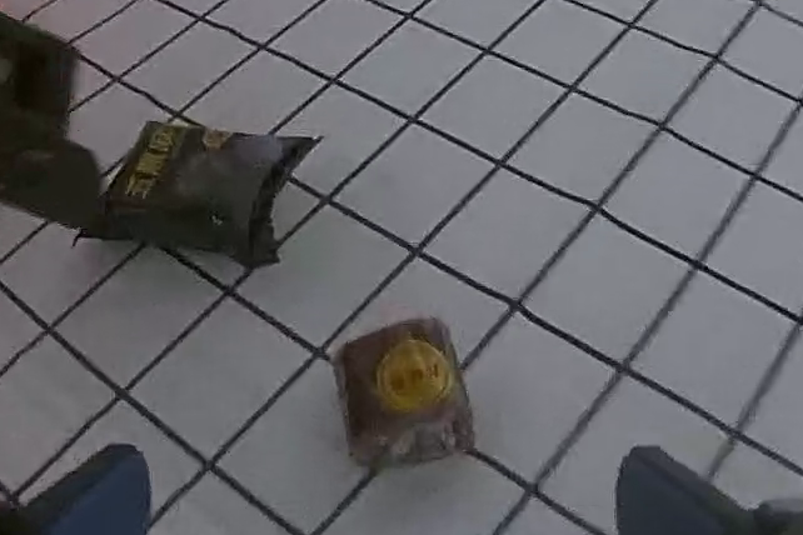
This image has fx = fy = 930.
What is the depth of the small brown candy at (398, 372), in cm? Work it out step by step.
Physical size ≈ 3.7 cm
Endpoints: (389, 325), (416, 461)
Size in the image = sqrt((416 - 389)^2 + (461 - 325)^2) = 139 px
Depth = focal length * physical size / size in the image = 930 * 3.7 / 139 = 24.8 cm
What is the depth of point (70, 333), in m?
0.28
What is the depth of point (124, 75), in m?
0.36
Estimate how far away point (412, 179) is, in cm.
31.6
